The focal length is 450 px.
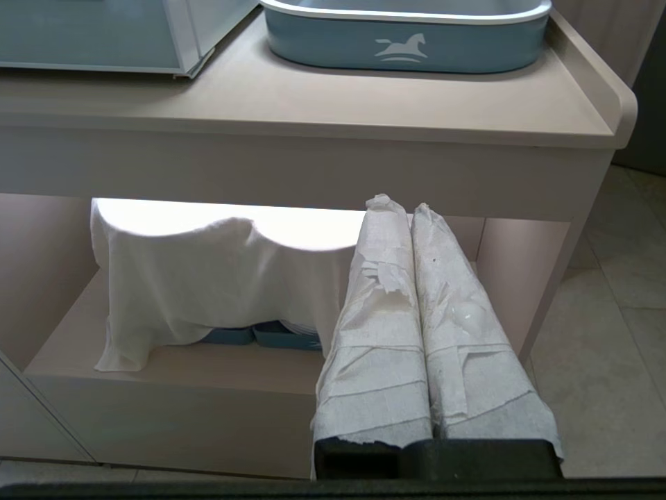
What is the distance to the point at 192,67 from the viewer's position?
0.48m

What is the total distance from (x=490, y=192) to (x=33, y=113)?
45.0 cm

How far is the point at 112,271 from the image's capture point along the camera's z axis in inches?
29.52

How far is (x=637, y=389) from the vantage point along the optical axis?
114.9 centimetres

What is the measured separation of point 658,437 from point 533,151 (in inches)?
42.10

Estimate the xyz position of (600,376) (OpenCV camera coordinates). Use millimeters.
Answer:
(738, 350, 1179)

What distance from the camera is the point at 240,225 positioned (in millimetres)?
700

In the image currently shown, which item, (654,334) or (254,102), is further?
(654,334)

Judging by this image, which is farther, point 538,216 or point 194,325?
point 194,325

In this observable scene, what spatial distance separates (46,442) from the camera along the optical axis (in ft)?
3.33

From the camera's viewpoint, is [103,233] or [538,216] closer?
[538,216]

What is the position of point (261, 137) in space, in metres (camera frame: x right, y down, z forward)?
(-0.067, -0.108, 0.440)

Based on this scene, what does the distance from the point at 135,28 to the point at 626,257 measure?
5.281 ft

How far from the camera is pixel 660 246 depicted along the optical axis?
1.51m

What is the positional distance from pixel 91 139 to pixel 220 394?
486 millimetres

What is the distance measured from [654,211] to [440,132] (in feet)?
5.51

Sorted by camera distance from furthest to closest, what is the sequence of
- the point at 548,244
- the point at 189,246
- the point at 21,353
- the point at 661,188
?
the point at 661,188 > the point at 21,353 > the point at 189,246 > the point at 548,244

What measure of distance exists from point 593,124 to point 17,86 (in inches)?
22.61

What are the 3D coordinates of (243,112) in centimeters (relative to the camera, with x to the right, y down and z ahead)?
(-8.4, -13.1, 43.8)

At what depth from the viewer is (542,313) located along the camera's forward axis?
0.56 meters

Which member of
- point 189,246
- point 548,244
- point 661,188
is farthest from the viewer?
point 661,188

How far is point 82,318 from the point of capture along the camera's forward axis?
90.4 centimetres

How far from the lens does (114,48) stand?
1.519 feet
